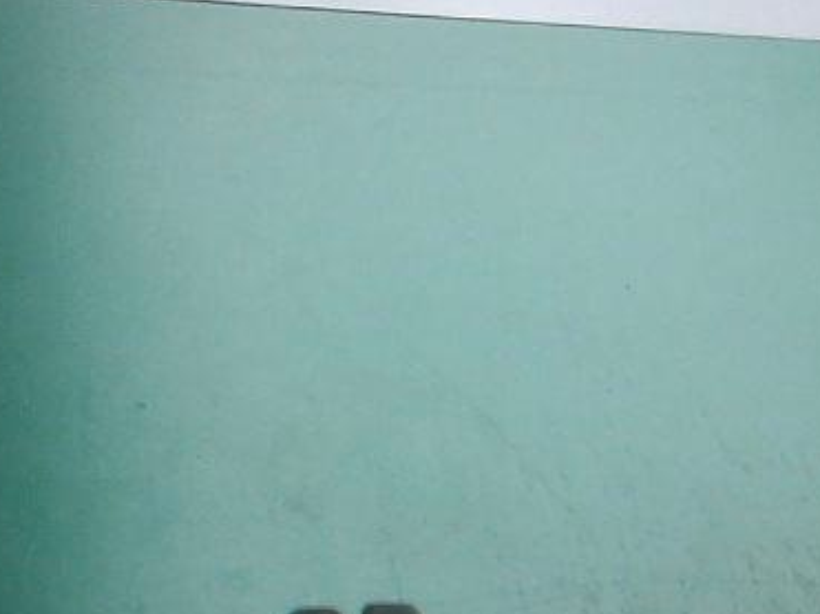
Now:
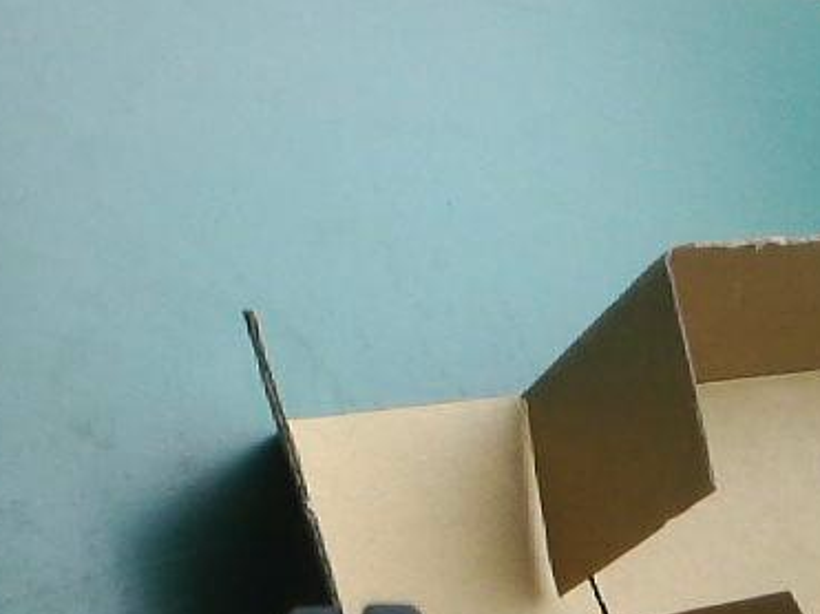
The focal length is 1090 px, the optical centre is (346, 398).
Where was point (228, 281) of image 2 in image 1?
[422, 371]
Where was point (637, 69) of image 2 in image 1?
[815, 146]
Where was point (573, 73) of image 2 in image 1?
[748, 156]
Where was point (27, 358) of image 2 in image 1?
[248, 445]
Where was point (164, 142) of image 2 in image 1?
[361, 250]
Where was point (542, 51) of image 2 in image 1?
[715, 138]
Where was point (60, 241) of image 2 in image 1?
[274, 343]
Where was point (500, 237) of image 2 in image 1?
[680, 315]
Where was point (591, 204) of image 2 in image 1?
[772, 279]
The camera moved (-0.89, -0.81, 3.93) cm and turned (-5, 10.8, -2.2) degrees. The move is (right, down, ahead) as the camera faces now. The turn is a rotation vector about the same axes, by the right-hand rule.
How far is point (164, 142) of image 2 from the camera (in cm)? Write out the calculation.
Match in image 1: (361, 250)
Lens distortion: small
With the camera's turn undone = (361, 250) rotated by (5, -10.8, 2.2) degrees = (160, 145)
Parallax in x = 160 - 164 = -4 px, too small to triangulate
Depth by eye ≈ 44.3 cm
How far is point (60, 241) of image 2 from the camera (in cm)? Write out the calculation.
Match in image 1: (274, 343)
Lens distortion: small
With the camera's turn undone = (274, 343) rotated by (5, -10.8, 2.2) degrees = (65, 237)
Parallax in x = 65 - 60 = 5 px, too small to triangulate
Depth by eye ≈ 40.3 cm
